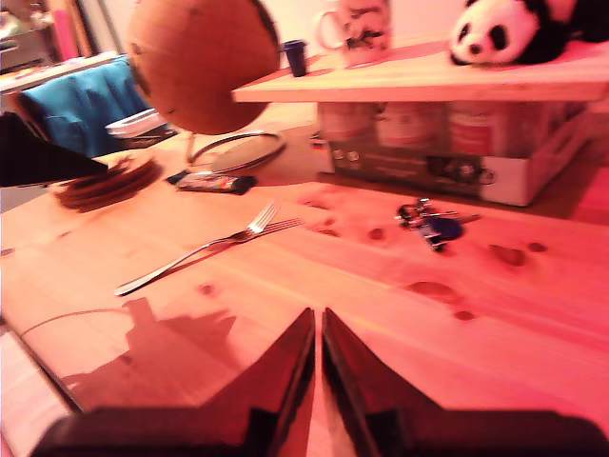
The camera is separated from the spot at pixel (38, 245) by 65.8 centimeters.
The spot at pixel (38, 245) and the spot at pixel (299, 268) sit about 44.7 centimeters from each other.
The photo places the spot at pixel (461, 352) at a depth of 32.0 centimeters.
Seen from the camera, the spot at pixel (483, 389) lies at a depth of 29.1 centimeters.
